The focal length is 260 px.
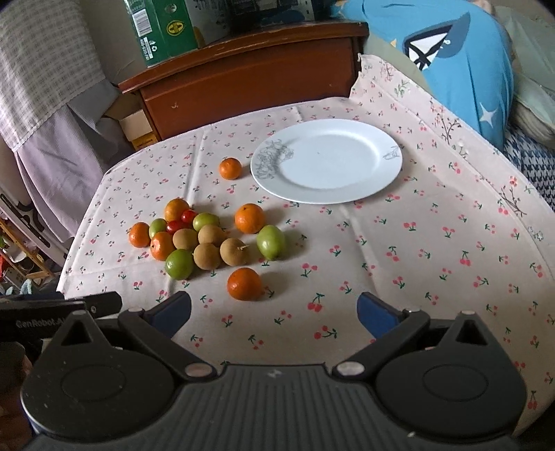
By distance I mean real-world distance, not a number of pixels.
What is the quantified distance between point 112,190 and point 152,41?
29.2 cm

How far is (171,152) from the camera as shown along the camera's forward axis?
453mm

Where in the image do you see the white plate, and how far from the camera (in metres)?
[326,161], 0.330 metres

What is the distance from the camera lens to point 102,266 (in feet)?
0.957

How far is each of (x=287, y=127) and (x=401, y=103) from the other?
0.185 m

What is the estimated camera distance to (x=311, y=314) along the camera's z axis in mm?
201

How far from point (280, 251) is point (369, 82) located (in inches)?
14.42

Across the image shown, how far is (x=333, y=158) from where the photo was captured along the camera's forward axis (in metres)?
0.333

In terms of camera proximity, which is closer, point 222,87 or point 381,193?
point 381,193

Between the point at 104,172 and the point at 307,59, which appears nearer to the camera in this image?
the point at 307,59

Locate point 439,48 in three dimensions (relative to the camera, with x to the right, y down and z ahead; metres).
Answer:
(0.188, -0.209, 0.190)

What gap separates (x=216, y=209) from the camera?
0.315 metres

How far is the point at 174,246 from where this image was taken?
10.41 inches

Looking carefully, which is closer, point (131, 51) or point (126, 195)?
point (126, 195)

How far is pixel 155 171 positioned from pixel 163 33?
26.1cm

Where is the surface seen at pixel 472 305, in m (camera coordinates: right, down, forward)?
(0.169, 0.062, 0.165)

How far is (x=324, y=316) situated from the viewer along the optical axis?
7.78 inches

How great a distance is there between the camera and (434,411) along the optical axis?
0.036 metres

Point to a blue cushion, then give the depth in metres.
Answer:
(461,59), 0.166 metres
